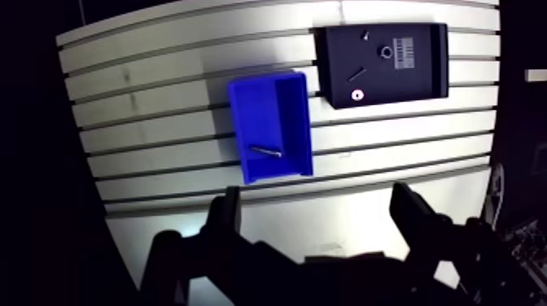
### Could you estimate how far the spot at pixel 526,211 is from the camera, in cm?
About 175.5 cm.

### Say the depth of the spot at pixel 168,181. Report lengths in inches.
About 20.8 in.

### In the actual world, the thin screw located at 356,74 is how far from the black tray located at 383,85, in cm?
About 5.3 cm.

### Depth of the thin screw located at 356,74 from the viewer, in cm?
About 45.8 cm.

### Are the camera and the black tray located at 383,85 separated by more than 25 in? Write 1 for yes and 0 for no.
0

